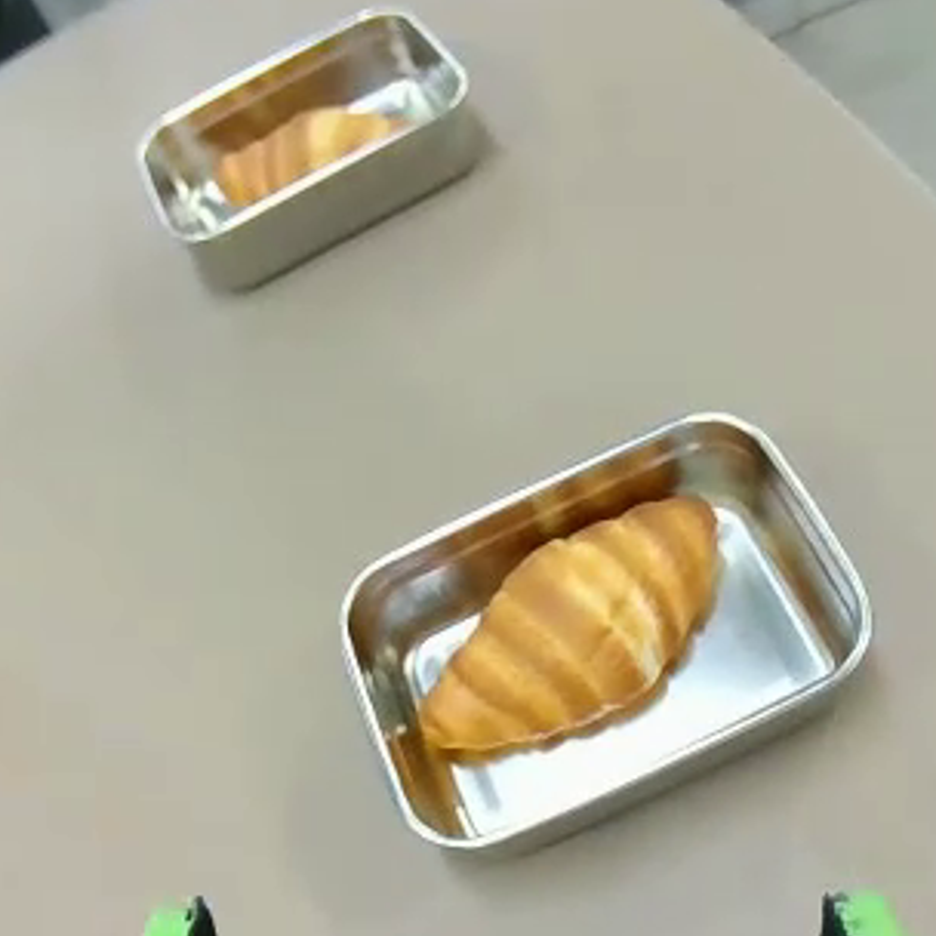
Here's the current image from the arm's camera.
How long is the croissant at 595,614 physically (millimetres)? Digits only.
123

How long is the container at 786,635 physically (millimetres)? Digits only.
190

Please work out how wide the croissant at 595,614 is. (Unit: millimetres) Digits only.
69

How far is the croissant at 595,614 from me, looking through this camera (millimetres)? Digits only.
417

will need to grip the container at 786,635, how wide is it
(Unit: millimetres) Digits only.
126

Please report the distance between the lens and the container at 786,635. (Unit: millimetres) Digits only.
434

